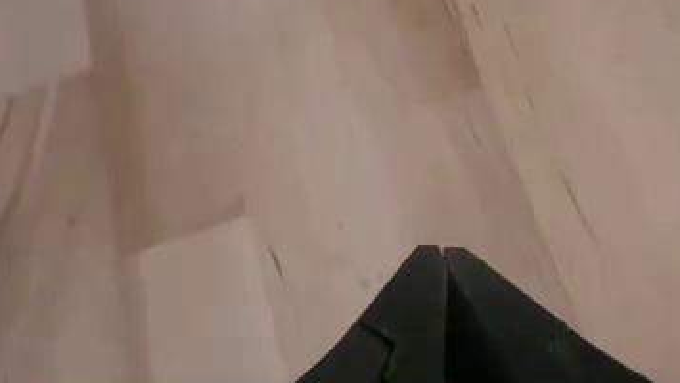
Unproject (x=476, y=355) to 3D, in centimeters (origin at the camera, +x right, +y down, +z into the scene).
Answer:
(1.7, 2.0, 7.6)

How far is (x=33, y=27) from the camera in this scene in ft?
0.851

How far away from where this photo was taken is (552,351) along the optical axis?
67 millimetres

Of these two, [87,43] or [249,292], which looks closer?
[249,292]

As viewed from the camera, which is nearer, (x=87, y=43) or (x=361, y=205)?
(x=361, y=205)

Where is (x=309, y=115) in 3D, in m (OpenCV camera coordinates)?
(-0.011, -0.028, 0.227)

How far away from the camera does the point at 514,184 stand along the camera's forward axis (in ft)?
0.678

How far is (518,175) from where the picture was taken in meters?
0.207

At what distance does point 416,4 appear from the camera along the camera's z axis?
23.6 centimetres

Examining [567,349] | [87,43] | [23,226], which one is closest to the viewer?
[567,349]

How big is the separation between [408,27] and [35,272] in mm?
159

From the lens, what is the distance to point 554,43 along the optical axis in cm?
22.2

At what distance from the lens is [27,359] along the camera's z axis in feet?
0.699

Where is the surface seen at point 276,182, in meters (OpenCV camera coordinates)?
(-0.022, -0.003, 0.220)

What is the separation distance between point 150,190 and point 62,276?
4.1cm

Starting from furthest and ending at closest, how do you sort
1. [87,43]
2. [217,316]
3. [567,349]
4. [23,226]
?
[87,43], [23,226], [217,316], [567,349]

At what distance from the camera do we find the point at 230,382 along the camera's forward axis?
200 millimetres

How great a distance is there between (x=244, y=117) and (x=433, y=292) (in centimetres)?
15.9

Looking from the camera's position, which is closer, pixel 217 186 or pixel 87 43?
pixel 217 186

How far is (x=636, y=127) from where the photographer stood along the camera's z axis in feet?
0.677

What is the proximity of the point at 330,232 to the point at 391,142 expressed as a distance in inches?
1.51

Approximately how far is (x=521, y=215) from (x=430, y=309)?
13.3 centimetres

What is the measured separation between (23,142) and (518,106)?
18.4 centimetres
